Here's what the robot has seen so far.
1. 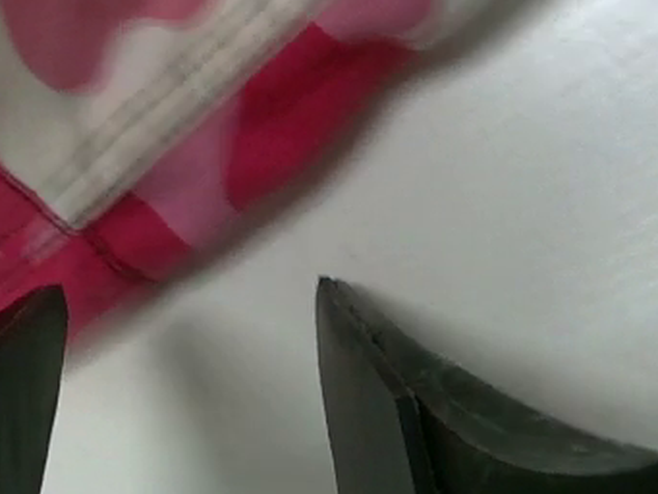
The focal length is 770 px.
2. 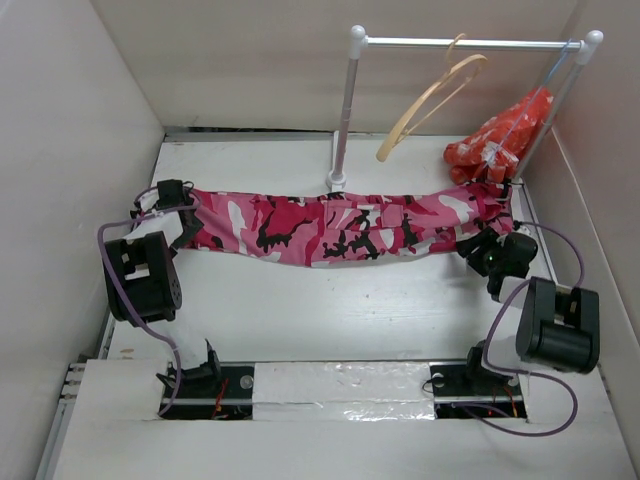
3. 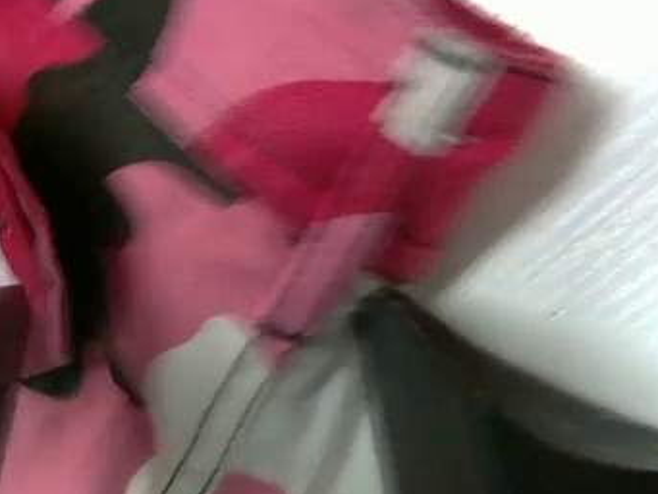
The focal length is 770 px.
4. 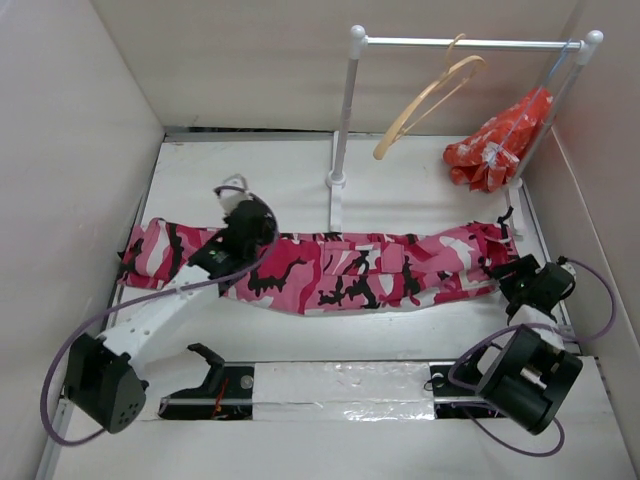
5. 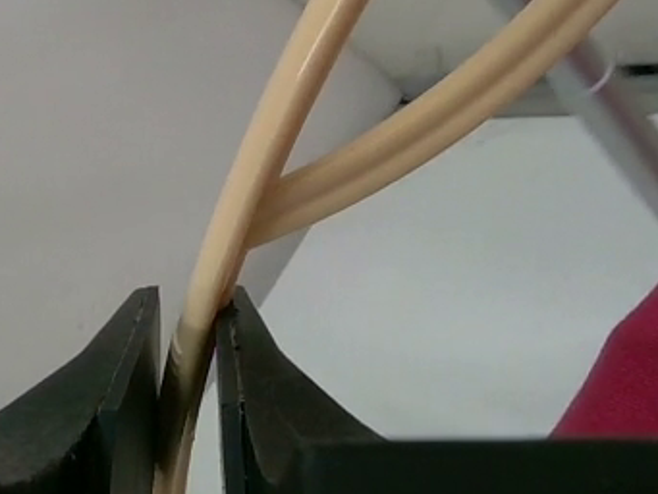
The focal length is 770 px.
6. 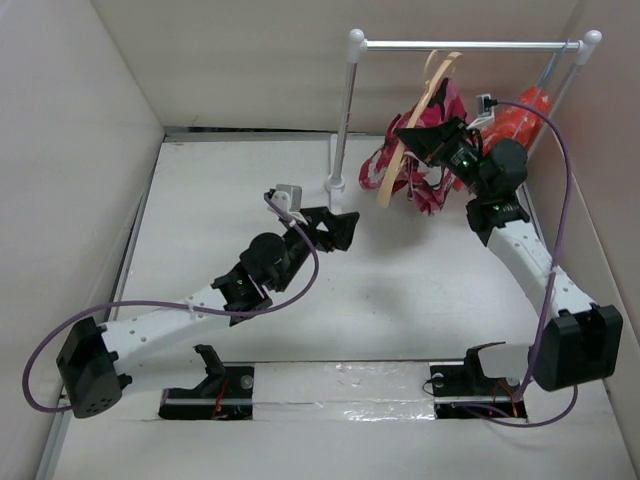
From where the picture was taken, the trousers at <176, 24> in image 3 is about 140 mm away.
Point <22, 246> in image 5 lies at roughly 790 mm from the camera.
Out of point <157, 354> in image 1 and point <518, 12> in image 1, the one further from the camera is point <157, 354> in image 1.
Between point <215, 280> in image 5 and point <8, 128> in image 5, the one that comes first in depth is point <215, 280> in image 5.
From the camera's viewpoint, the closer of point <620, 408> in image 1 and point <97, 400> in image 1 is point <620, 408> in image 1.
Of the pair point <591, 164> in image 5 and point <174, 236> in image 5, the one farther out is point <174, 236> in image 5.
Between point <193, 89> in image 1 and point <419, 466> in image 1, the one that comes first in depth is point <419, 466> in image 1.
